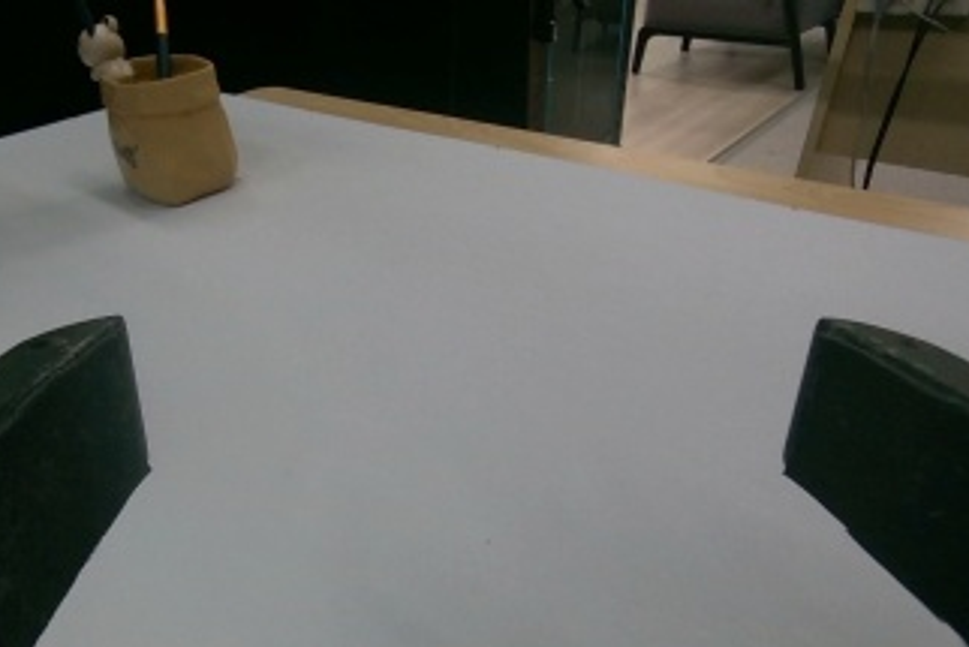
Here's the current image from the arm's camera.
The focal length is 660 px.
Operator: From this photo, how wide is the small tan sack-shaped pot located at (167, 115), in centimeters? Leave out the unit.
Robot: 7.2
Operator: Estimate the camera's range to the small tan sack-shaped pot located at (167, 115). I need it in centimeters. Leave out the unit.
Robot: 39.0
